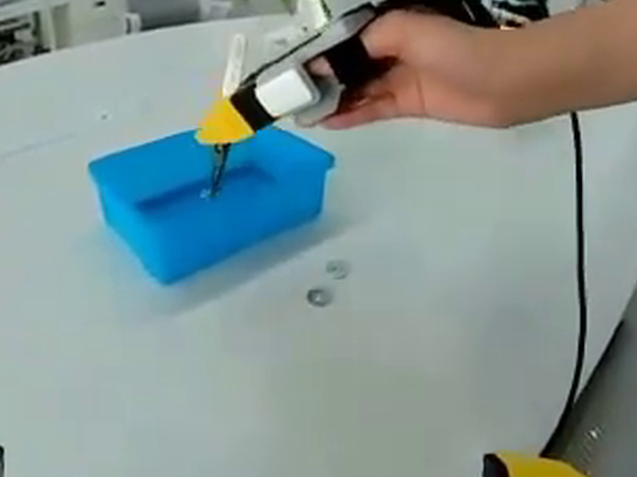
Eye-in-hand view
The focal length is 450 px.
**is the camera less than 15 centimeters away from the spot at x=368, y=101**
no

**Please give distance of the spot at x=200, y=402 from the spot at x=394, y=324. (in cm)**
14 centimeters

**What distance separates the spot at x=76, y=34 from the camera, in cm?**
212 centimeters

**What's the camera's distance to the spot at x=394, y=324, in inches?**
11 inches

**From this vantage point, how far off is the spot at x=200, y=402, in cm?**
23 centimeters

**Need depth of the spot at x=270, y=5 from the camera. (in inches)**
90 inches

